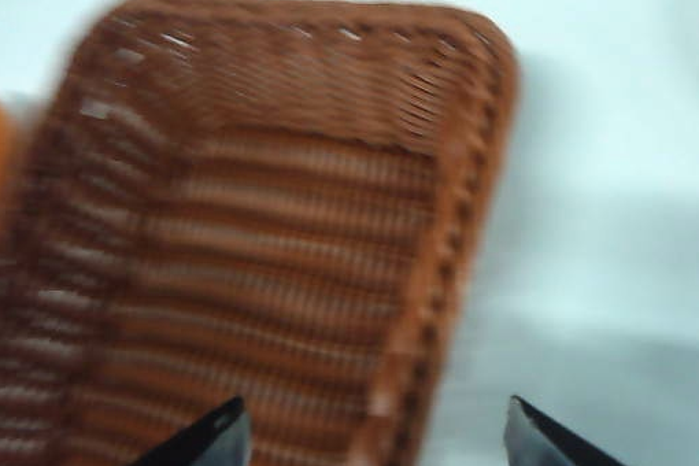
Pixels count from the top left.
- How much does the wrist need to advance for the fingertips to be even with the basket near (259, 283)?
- 0.157 metres.
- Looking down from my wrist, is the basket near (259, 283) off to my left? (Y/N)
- Y.
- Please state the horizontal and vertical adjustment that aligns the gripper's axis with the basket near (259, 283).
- Left 0.054 metres; down 0.024 metres.
